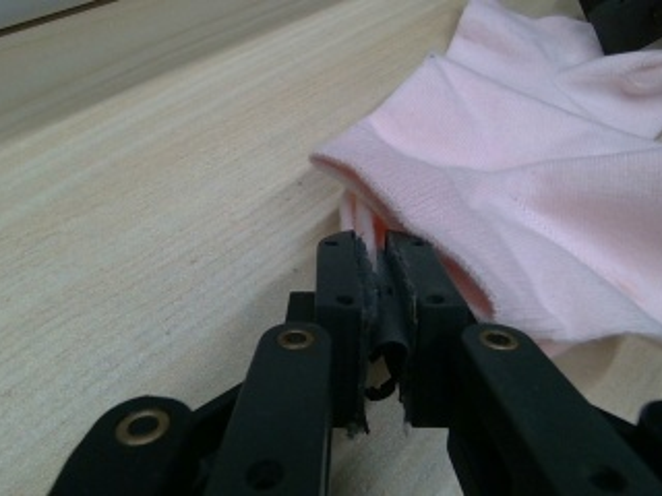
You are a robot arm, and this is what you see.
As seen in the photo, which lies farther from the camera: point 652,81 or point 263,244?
point 652,81

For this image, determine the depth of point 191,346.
103mm

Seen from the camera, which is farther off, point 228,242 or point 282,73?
point 282,73

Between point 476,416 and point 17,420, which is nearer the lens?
point 476,416

